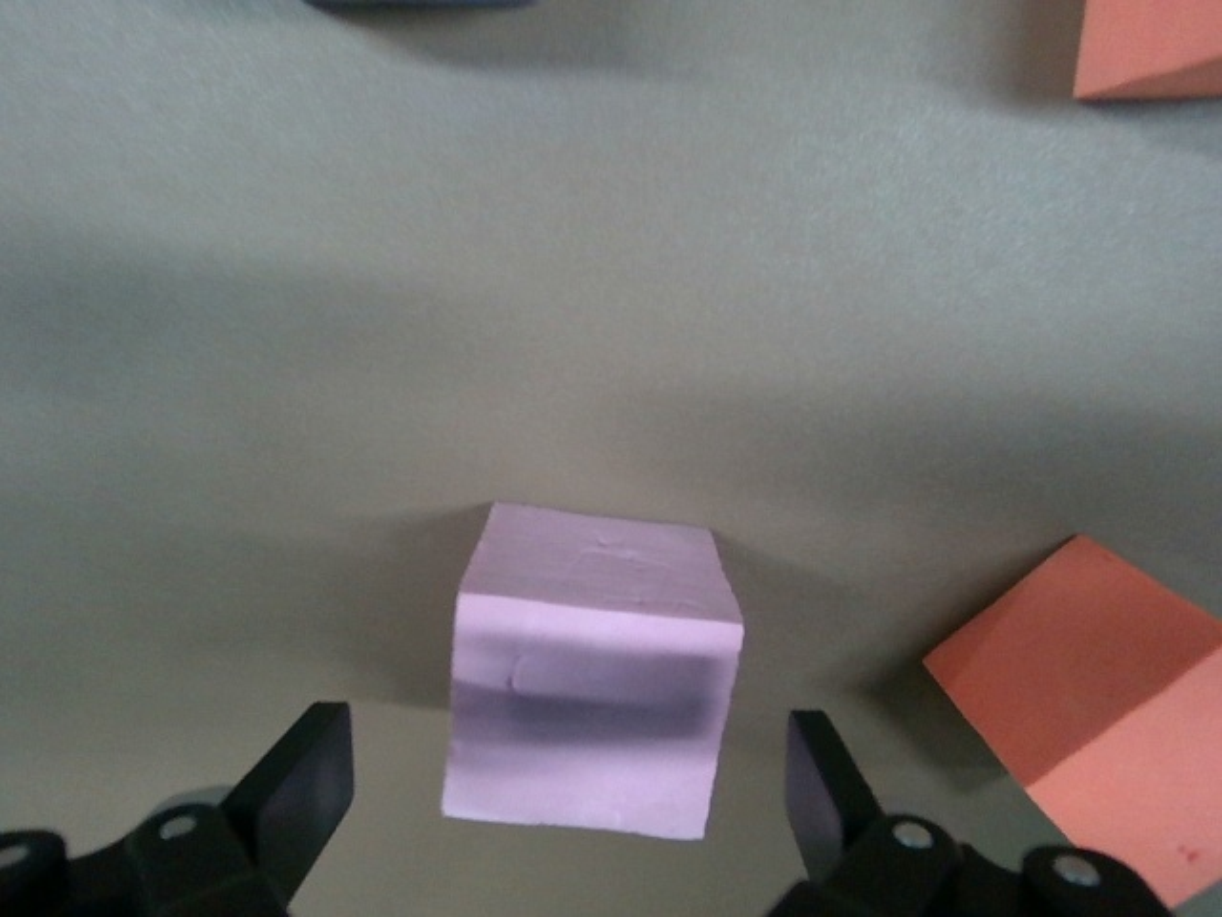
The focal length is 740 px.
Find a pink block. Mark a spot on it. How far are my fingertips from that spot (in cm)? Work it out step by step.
Where the fingertips would meet: at (570, 746), depth ≈ 16.4 cm
Pink block: at (594, 669), depth ≈ 15.9 cm
Ahead = object depth - fingertip depth = 15.9 - 16.4 = -0.5 cm
Right of the fingertips ≈ 0.6 cm
Down from the fingertips ≈ -1.9 cm
Straight-line distance = sqrt(ahead^2 + right^2 + down^2) = sqrt((-0.5)^2 + 0.6^2 + (-1.9)^2) = 2.1 cm
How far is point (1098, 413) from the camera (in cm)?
20.9
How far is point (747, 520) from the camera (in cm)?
21.4
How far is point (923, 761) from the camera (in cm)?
24.1
